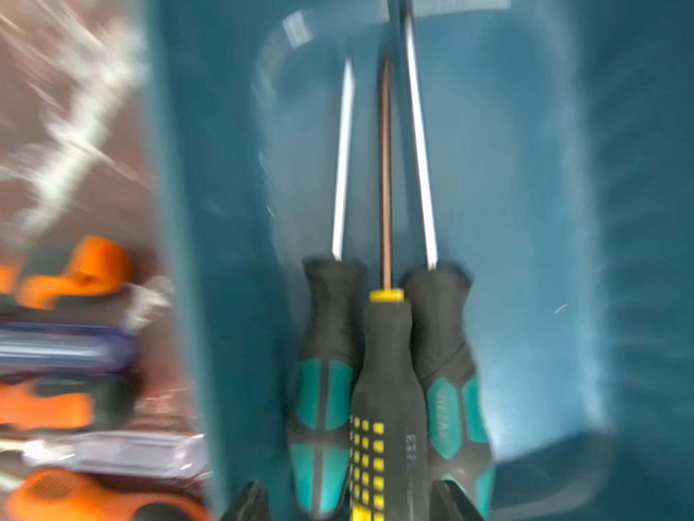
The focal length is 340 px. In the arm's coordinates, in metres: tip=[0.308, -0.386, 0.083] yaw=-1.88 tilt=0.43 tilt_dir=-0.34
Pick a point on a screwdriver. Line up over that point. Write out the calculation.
Screwdriver: at (317, 426)
Spot straight below the gripper: (347, 444)
Error right in the picture ≈ -0.012 m
Error up in the picture ≈ 0.005 m
Picture right, in the arm's axes = (cos(yaw), sin(yaw)) = (cos(-1.88), sin(-1.88)) = (-0.304, -0.953)
Picture up, in the arm's axes = (-sin(yaw), cos(yaw)) = (0.953, -0.304)
Move = error right × picture right + error up × picture up = -0.012 × (-0.304, -0.953) + 0.005 × (0.953, -0.304) = (0.008, 0.010) m
Goal = tip + move = (0.308, -0.386) + (0.008, 0.010) = (0.316, -0.376) m
Length of the move = √(0.008² + 0.010²) = 0.013 m
Lined up before the move (within 0.02 m)? 0.013 < 0.02, so yes
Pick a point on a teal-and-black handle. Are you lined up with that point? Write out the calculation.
Teal-and-black handle: at (436, 290)
Spot straight below the gripper: (347, 444)
Error right in the picture ≈ 0.035 m
Error up in the picture ≈ 0.052 m
Picture right, in the arm's axes = (cos(yaw), sin(yaw)) = (cos(-1.88), sin(-1.88)) = (-0.304, -0.953)
Picture up, in the arm's axes = (-sin(yaw), cos(yaw)) = (0.953, -0.304)
Move = error right × picture right + error up × picture up = 0.035 × (-0.304, -0.953) + 0.052 × (0.953, -0.304) = (0.039, -0.049) m
Goal = tip + move = (0.308, -0.386) + (0.039, -0.049) = (0.347, -0.435) m
Length of the move = √(0.039² + (-0.049)²) = 0.063 m
Lined up (within 0.02 m)? 0.063 ≥ 0.02, so no
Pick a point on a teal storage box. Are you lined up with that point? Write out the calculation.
Teal storage box: at (613, 147)
Spot straight below the gripper: (347, 444)
Error right in the picture ≈ 0.105 m
Error up in the picture ≈ 0.105 m
Picture right, in the arm's axes = (cos(yaw), sin(yaw)) = (cos(-1.88), sin(-1.88)) = (-0.304, -0.953)
Picture up, in the arm's axes = (-sin(yaw), cos(yaw)) = (0.953, -0.304)
Move = error right × picture right + error up × picture up = 0.105 × (-0.304, -0.953) + 0.105 × (0.953, -0.304) = (0.068, -0.132) m
Goal = tip + move = (0.308, -0.386) + (0.068, -0.132) = (0.376, -0.518) m
Length of the move = √(0.068² + (-0.132)²) = 0.148 m
Lined up (within 0.02 m)? 0.148 ≥ 0.02, so no
